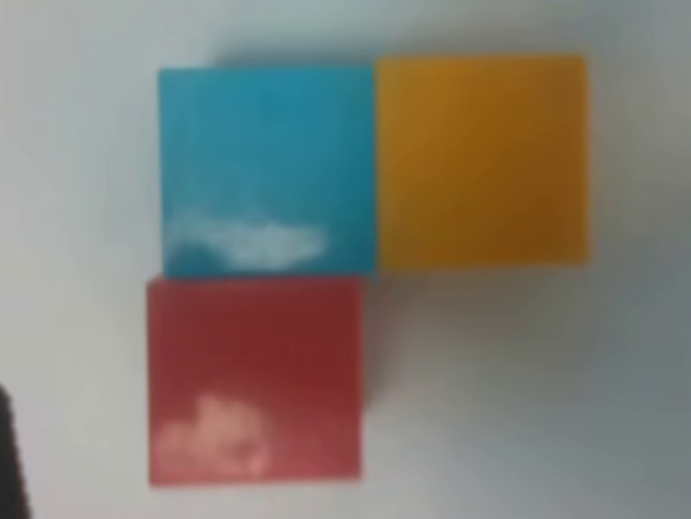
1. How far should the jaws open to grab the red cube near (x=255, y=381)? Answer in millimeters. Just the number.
39
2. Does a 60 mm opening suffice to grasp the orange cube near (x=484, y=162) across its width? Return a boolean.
true
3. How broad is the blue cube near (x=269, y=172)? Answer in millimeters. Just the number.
39
